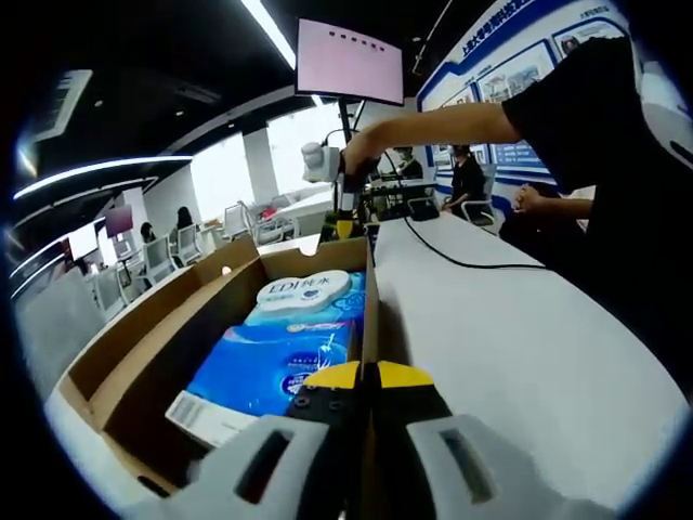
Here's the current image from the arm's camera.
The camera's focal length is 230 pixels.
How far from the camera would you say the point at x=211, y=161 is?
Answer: About 422.7 cm.
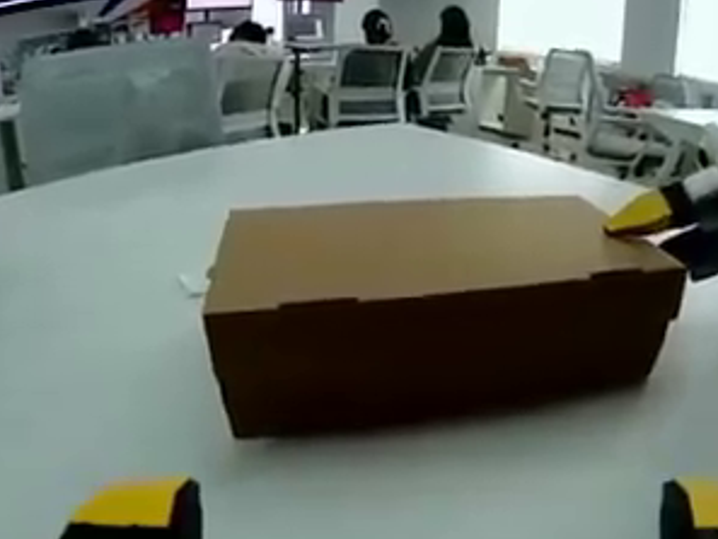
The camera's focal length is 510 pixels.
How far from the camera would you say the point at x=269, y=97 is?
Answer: About 245.5 cm.
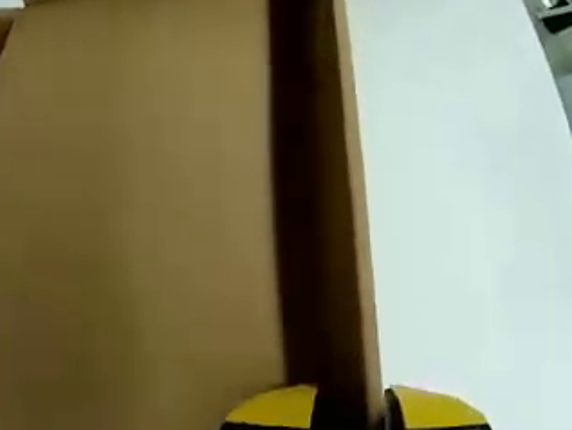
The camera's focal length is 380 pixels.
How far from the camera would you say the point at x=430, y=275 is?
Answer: About 31.9 cm.
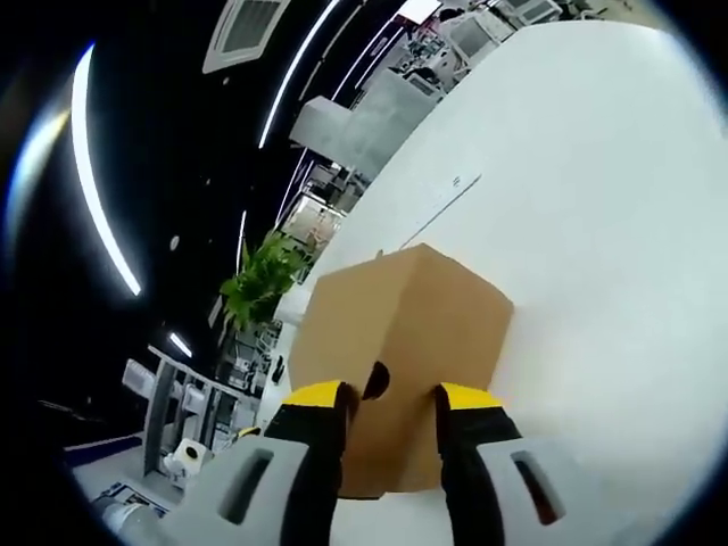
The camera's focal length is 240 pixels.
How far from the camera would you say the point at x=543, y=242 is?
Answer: About 16.6 cm.
